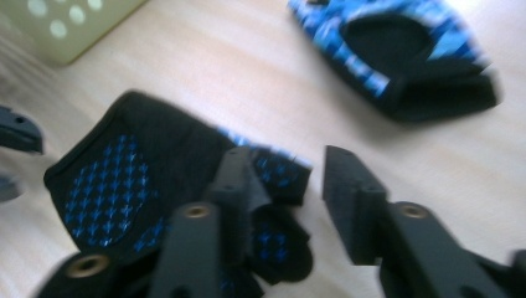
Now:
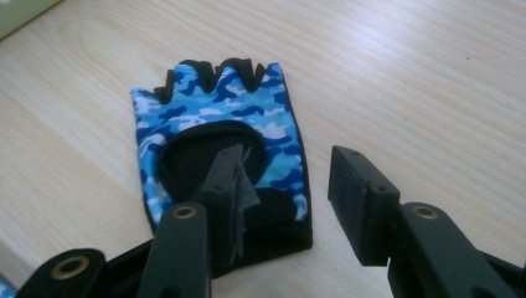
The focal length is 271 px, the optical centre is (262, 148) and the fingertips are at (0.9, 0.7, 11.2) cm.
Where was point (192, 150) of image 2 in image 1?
[365, 33]
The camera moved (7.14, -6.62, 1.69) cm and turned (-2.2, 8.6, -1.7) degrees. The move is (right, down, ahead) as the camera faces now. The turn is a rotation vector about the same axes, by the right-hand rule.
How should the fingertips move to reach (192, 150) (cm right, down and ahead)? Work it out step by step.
Match in image 1: (365, 33)
Lens distortion: small
Corrected for the turn = (365, 33) rotated by (2.2, -8.6, 1.7) degrees = (325, 28)
Shift in x = 325 - 192 = 133 px
Pixels from centre = 325 - 262 = 63 px
Depth = (focal length * move right - pixels from centre * move ahead) / shift = (271 * 7.14 - 63 * 1.69) / 133 = (1934.94 - 106.47) / 133 = 1828.47 / 133 = 13.7 cm
Right of the camera = (x - centre x) * depth / focal length = (192 - 262) * 13.7 / 271 = -3.5 cm
Down from the camera = (y - centre y) * depth / focal length = (150 - 148) * 13.7 / 271 = 0.1 cm
Offset = (right, down, depth) - fingertips = (-3.5, 0.1, 13.7) - (0.9, 0.7, 11.2) = (-4.4, -0.6, 2.5) cm
Would closing now pinch that exact spot? no
